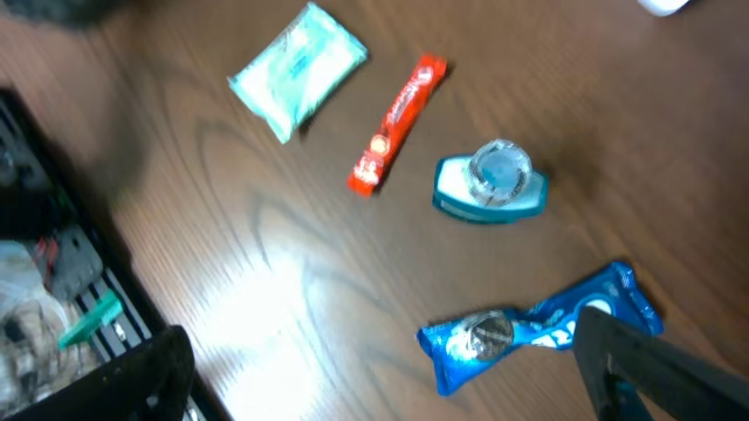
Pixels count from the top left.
(1) To get the teal pouch over to the blue cookie packet at (466, 343), would it have to go right or left in the image?
Solution: right
(2) Is the teal pouch thinner than 5 inches in width?
Solution: yes
(3) where is the red stick packet at (365, 179) relative to the teal pouch at (297, 70) in camera left/right, up/down, forward/back terms? (in inches) Count left and down and forward as positive.
Solution: -2.7, +4.3, -0.3
(4) Compared to the red stick packet at (365, 179), is the blue cookie packet at (466, 343) down or up on screen?
Solution: down
